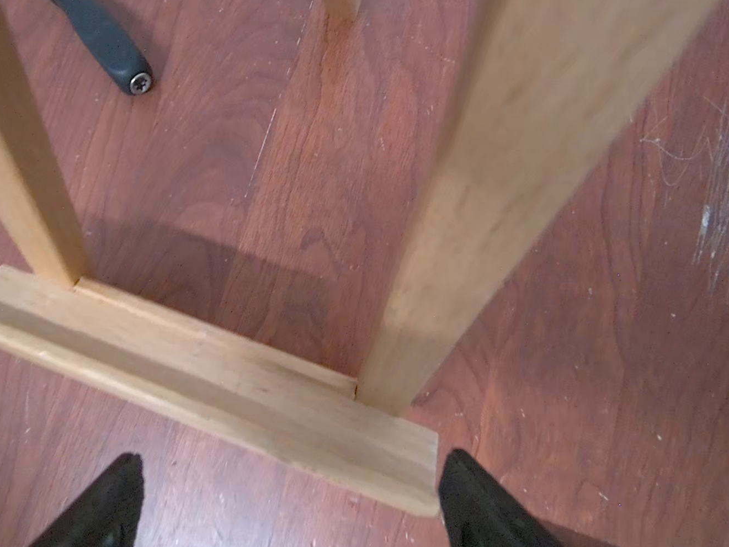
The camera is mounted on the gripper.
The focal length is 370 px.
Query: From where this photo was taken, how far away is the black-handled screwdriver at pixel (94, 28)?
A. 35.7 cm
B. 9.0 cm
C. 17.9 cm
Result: C.
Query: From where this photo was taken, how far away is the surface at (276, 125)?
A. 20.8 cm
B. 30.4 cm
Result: A.
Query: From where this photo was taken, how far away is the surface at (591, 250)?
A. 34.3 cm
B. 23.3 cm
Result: B.
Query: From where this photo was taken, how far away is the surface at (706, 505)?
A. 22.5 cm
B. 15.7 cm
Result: A.
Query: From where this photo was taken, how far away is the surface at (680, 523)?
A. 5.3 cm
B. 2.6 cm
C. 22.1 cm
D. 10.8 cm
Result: C.
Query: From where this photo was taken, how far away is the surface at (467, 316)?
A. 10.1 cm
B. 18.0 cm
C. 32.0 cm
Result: A.
